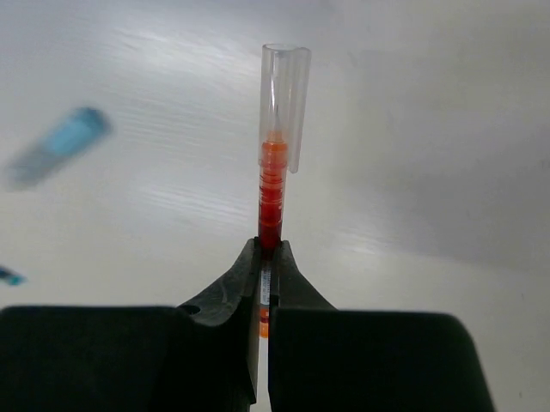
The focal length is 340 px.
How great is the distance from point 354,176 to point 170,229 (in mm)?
161

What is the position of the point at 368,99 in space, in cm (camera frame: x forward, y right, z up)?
(22.2, 5.7, 6.9)

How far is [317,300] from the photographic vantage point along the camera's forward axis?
0.083 meters

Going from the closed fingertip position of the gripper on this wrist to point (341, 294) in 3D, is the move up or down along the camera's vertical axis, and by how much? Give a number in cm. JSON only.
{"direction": "down", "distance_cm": 5.9}

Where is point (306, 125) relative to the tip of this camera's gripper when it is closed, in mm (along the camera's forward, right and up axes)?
(86, 22, 73)

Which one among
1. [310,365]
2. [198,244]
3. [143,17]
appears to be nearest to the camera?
[310,365]

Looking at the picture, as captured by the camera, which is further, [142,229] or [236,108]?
[142,229]

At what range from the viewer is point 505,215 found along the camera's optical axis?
0.778ft

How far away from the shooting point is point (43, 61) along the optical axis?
0.818ft

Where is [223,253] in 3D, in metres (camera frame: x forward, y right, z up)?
(0.291, -0.051, -0.043)

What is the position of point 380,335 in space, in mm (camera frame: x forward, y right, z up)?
(32, 9, -13)

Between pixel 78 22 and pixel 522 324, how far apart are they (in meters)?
0.407

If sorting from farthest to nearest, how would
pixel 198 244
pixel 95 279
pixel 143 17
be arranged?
pixel 95 279
pixel 198 244
pixel 143 17

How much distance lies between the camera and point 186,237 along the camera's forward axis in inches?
11.44

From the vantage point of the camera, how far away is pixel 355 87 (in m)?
0.221

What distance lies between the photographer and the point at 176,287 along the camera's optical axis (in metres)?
0.315

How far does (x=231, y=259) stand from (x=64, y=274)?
18.0cm

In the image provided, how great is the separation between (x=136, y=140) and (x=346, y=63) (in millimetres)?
167

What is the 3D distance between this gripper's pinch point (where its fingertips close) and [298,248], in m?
0.129

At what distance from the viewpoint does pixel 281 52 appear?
0.213 meters

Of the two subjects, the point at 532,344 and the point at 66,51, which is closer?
the point at 66,51

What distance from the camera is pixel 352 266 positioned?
0.899ft

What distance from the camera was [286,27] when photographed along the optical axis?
0.700ft

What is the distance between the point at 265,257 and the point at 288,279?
23 mm

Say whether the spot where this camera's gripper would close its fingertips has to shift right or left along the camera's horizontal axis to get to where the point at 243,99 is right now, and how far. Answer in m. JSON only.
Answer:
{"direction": "left", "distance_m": 0.021}

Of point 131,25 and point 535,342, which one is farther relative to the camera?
point 535,342

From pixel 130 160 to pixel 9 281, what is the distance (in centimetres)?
21.8
